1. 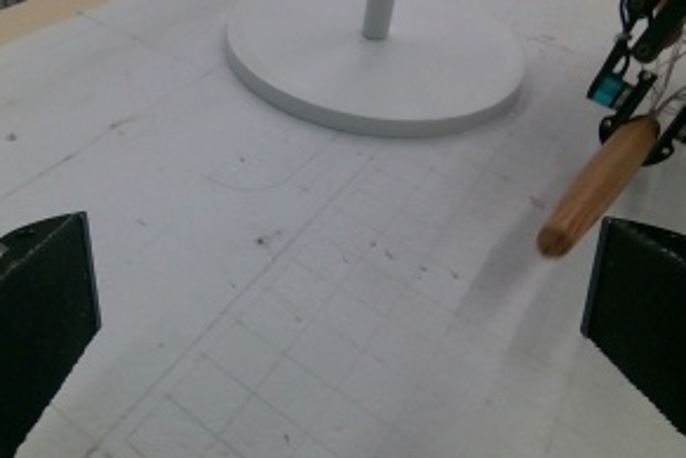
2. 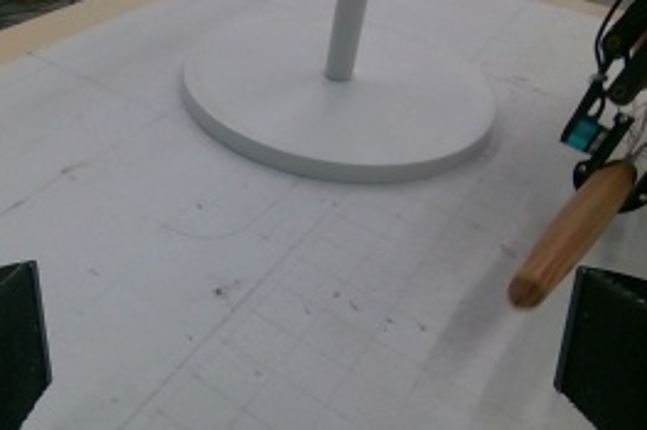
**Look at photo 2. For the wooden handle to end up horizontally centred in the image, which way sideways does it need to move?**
left

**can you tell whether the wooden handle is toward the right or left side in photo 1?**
right

